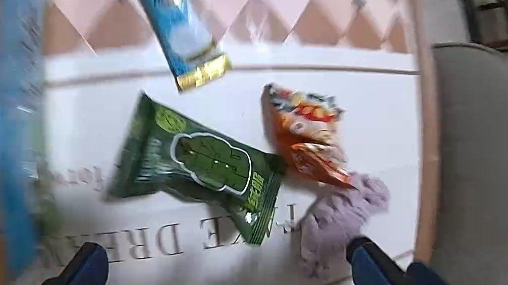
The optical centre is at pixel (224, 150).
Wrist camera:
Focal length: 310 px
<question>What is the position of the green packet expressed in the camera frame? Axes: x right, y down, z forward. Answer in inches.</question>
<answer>(-1.3, 0.0, 7.4)</answer>
